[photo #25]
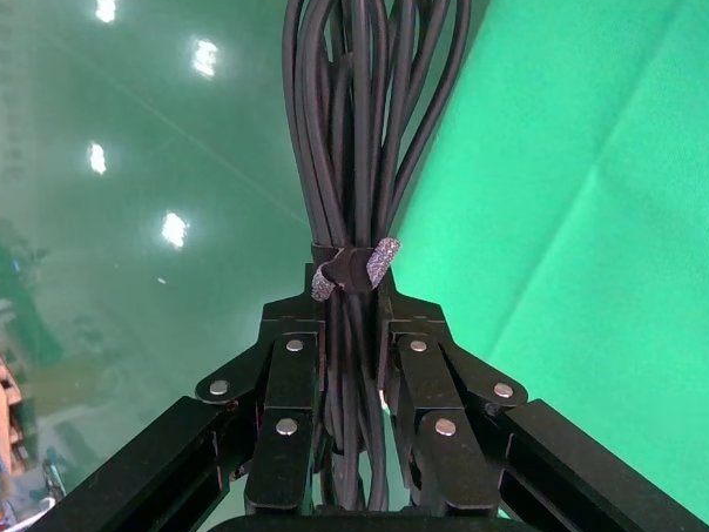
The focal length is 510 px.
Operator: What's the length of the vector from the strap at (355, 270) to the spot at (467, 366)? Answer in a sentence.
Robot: I get 1.6 inches.
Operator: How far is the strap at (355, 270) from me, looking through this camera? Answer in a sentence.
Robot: The camera is 5.5 inches from the strap at (355, 270).
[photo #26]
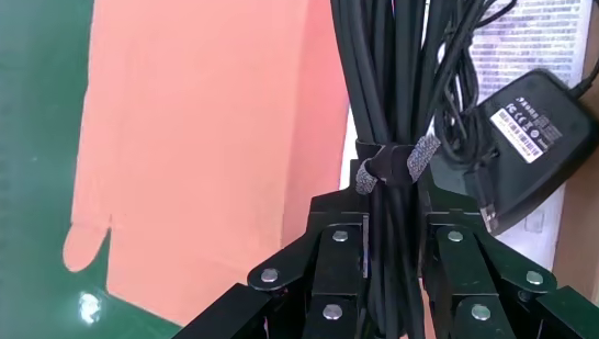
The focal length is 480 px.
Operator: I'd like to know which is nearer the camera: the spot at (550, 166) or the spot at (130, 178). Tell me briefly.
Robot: Looks like the spot at (550, 166).
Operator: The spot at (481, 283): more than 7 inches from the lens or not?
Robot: Nope
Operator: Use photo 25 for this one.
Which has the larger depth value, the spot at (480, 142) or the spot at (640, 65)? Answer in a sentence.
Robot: The more distant is the spot at (480, 142).
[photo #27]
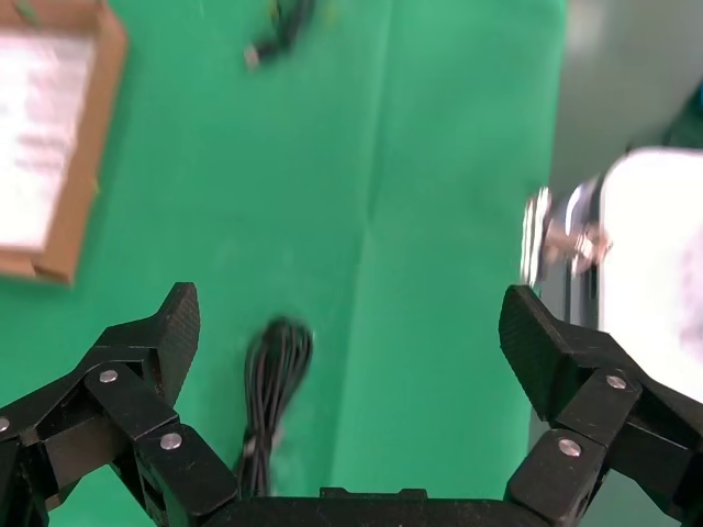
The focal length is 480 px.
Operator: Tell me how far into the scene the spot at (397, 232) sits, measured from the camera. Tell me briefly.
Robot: About 16.3 inches.
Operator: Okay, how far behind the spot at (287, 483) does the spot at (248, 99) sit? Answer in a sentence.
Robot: My estimate is 2.8 inches.
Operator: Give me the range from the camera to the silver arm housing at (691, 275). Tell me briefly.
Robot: 16.2 inches, roughly.
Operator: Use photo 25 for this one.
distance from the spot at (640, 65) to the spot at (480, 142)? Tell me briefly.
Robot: Roughly 4.3 inches in a straight line.
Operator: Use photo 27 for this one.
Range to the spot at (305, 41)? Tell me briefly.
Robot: Roughly 17.9 inches from the viewpoint.
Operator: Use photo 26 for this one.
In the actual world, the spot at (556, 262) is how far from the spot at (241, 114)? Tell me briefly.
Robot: About 8.1 inches, straight-line.
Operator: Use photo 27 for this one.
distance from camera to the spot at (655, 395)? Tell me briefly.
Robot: Depth: 4.2 inches.
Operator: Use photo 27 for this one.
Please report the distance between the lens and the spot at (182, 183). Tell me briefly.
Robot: Close to 16.4 inches.
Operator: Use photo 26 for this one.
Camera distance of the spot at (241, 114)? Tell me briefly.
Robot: 12.4 inches.
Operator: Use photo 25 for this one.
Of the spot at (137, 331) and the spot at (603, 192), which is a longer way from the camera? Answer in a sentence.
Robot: That's the spot at (137, 331).
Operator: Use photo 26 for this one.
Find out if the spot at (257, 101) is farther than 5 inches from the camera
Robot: Yep
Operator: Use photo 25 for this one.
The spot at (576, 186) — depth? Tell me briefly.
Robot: Maybe 13.9 inches.
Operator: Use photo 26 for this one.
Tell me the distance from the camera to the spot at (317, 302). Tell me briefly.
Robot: Around 3.9 inches.
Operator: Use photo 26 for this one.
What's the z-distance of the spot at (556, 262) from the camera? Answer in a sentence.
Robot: The depth is 8.7 inches.
